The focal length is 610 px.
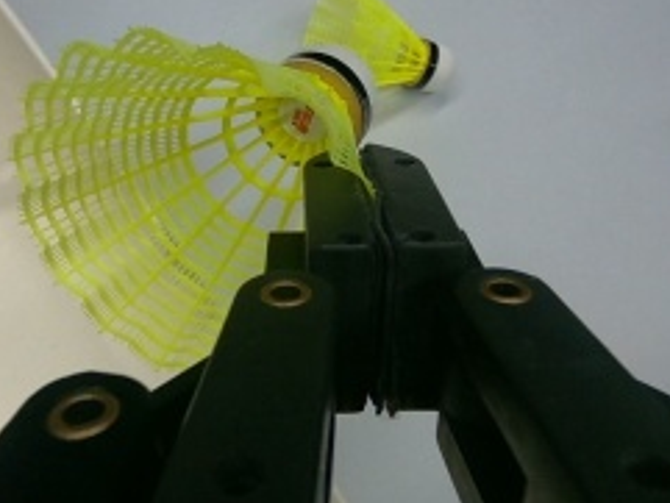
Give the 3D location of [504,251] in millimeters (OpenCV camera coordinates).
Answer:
(89, 0, 322)

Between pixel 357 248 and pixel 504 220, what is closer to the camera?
pixel 357 248

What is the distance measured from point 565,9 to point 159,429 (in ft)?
1.335

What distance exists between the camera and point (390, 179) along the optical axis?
11.0 cm

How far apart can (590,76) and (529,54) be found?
4.1 centimetres

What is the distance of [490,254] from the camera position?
12.60 inches

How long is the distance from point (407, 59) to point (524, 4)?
12.5 cm

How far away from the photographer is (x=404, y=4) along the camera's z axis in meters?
0.365

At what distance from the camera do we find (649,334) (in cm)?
32.2

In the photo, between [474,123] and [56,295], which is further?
[474,123]

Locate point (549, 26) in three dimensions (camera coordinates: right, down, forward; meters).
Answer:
(0.136, -0.144, 0.382)

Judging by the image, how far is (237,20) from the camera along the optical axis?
33.6cm

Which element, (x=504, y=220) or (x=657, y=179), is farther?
(x=657, y=179)

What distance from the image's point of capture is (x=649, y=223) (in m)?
0.346

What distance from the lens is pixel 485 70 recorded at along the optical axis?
359 millimetres

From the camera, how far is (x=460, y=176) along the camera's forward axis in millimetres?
332

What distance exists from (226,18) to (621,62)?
0.249 meters

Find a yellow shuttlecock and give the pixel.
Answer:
[176,184]
